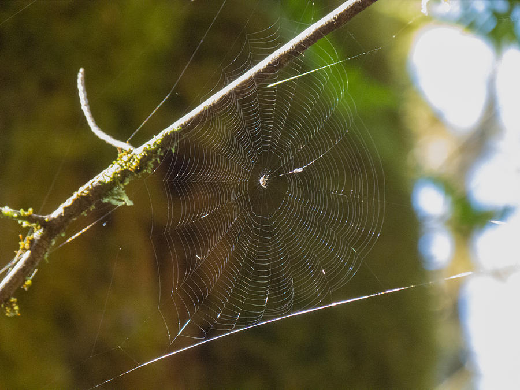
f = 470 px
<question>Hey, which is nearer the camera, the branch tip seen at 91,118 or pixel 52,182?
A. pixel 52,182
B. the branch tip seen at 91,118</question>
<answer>B</answer>
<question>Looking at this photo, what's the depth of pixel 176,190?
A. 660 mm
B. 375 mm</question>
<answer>B</answer>
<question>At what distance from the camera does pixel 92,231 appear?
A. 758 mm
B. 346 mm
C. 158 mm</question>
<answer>B</answer>
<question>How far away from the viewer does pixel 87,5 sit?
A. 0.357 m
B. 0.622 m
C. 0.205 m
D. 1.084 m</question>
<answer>A</answer>
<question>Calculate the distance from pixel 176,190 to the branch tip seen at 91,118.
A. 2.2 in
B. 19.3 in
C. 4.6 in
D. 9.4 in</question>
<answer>C</answer>
